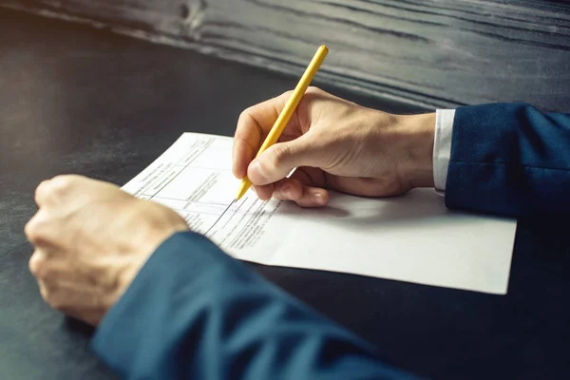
A string stretched from the white paper document at x=331, y=227 to the yellow pencil at x=287, y=109 would measure 10 cm.
Measured from the camera, the white paper document is 64 cm away.
The real-world distance between the white shirt cuff at x=442, y=146 and point x=559, y=312 is approximately 16 cm.
The distance from the camera to the white shirt cuff is 68 cm.
Comparing point x=264, y=301 with the yellow pencil at x=287, y=109, the nearer to the camera is point x=264, y=301.
The camera is separated from point x=348, y=35 by 89 cm.
